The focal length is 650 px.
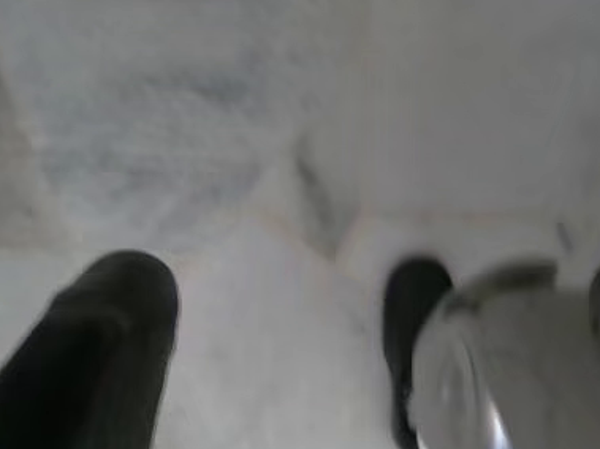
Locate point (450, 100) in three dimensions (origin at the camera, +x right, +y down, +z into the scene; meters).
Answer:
(0.137, -0.112, 0.581)

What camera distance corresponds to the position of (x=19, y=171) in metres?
0.597

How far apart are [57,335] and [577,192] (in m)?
0.584

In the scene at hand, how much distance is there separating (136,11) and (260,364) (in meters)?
0.336

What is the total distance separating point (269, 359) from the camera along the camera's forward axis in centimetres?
60.1

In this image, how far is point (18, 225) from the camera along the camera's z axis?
0.601 metres

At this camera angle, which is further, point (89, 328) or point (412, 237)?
point (412, 237)

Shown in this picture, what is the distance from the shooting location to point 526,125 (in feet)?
1.903

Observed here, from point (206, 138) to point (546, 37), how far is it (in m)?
0.320

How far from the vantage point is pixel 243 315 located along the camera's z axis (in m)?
0.599

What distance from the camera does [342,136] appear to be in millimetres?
585

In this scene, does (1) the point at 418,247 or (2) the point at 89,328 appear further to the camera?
(1) the point at 418,247

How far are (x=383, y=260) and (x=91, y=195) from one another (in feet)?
0.892

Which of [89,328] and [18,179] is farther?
[18,179]

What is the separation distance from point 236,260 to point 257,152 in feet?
0.327

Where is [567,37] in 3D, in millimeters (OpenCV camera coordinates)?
(242, -170, 574)

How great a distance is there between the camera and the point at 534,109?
22.79 inches

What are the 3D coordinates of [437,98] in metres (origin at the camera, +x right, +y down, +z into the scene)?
(0.125, -0.114, 0.581)

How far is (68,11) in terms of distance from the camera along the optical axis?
0.585 meters

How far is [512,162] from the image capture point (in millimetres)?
582

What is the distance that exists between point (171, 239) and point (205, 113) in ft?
0.388
